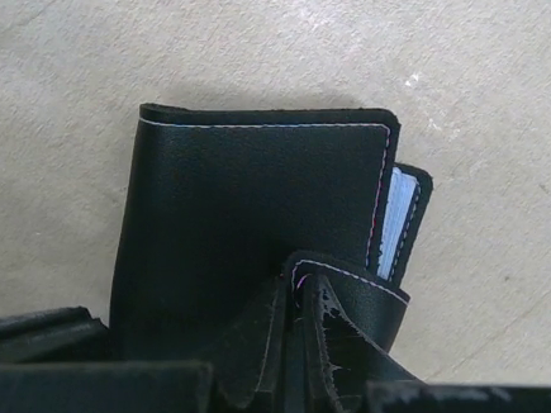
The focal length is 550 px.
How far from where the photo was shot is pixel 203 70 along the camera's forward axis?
13.7 centimetres

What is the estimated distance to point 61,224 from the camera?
0.476 ft

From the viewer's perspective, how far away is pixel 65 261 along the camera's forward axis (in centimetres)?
14.9

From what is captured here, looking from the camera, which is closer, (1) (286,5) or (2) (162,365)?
(2) (162,365)

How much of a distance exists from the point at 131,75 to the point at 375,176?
6.7 centimetres

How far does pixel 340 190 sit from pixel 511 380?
101 mm

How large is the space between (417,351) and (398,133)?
2.91 inches

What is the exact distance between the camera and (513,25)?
144mm

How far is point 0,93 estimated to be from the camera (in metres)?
0.132

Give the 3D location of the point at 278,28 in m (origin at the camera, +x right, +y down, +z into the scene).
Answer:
(0.001, -0.044, 0.136)

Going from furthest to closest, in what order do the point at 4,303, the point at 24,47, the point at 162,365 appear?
1. the point at 4,303
2. the point at 24,47
3. the point at 162,365

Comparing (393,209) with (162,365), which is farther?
(393,209)

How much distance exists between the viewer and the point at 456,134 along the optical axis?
0.153m

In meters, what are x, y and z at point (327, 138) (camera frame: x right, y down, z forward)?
(0.013, -0.017, 0.140)

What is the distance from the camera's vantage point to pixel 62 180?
0.463 feet

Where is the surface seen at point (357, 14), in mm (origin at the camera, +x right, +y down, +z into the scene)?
(21, -49, 137)

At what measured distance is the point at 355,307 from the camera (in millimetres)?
147

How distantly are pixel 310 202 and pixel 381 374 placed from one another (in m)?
0.068

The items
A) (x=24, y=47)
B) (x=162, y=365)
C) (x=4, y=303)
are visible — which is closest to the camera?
(x=162, y=365)

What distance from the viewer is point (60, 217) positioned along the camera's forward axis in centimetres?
14.5

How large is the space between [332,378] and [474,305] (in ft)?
0.365

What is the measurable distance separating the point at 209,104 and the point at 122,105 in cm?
2.1

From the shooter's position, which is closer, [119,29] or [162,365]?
[162,365]
